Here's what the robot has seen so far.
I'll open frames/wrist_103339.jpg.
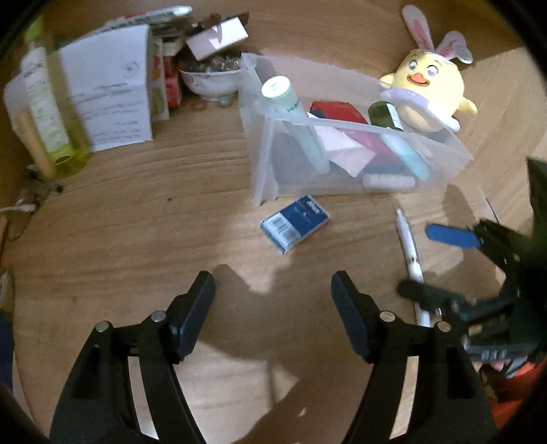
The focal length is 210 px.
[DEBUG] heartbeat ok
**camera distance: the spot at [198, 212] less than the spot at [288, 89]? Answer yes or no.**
No

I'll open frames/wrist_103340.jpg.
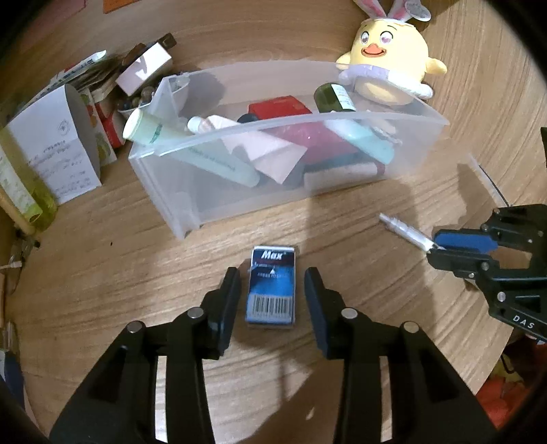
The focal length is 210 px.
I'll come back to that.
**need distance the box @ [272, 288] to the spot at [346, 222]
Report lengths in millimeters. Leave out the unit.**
79

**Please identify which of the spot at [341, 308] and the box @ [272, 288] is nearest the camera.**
spot at [341, 308]

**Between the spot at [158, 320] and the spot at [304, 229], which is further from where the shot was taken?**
spot at [304, 229]

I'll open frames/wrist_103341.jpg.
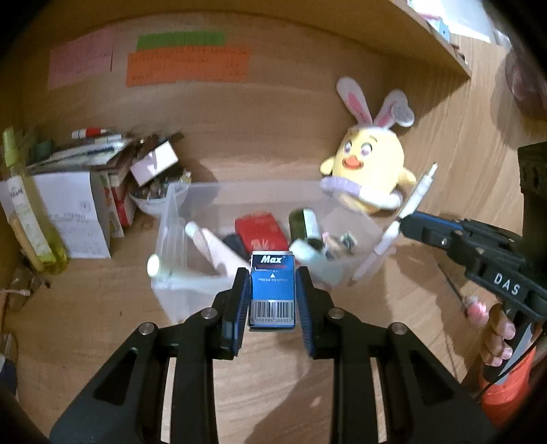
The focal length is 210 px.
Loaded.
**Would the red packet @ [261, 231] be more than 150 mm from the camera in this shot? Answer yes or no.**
Yes

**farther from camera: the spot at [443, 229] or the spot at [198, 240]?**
spot at [198, 240]

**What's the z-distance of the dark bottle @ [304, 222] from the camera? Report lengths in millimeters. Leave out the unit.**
278

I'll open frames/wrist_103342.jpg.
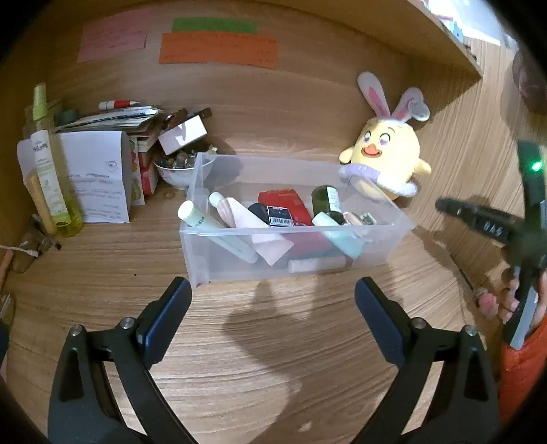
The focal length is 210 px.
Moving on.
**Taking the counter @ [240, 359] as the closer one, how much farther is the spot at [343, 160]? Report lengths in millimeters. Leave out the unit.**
303

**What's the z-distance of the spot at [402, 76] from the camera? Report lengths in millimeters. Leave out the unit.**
346

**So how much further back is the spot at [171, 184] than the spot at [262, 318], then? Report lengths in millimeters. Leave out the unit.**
122

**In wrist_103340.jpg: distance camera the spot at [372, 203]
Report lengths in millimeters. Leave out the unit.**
166

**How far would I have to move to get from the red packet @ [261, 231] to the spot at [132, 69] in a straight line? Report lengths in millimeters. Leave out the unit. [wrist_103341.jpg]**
337

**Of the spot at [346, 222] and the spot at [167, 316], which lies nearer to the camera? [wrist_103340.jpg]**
spot at [167, 316]

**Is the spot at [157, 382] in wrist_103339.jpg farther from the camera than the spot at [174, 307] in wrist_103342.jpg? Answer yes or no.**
No

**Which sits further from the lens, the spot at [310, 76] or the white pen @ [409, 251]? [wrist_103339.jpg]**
spot at [310, 76]

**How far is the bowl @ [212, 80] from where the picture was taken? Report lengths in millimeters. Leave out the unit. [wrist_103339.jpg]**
203

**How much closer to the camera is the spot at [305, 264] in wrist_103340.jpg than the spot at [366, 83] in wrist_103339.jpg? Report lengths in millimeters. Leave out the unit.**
92

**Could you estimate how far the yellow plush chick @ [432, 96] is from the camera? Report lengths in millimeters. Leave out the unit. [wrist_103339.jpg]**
233

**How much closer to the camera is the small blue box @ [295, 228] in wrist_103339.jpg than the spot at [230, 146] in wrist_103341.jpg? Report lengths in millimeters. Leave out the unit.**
220

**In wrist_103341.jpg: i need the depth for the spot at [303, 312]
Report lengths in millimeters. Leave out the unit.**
88

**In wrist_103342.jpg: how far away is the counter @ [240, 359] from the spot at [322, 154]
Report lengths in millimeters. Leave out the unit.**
428

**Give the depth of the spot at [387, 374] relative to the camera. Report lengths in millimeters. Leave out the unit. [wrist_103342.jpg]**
139

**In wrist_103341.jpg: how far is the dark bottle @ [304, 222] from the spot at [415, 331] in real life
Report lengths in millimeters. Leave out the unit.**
220

